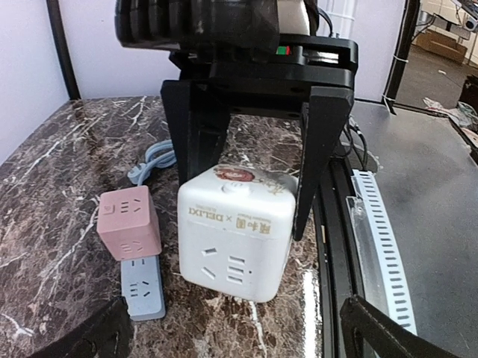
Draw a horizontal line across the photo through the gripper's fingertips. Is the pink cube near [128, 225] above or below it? above
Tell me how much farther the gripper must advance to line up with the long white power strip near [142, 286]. 120 millimeters
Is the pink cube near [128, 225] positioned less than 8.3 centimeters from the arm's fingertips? nope
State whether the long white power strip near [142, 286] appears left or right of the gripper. left
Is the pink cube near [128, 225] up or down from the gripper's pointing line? down
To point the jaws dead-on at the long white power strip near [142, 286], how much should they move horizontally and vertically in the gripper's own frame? left 102 millimeters, down 122 millimeters
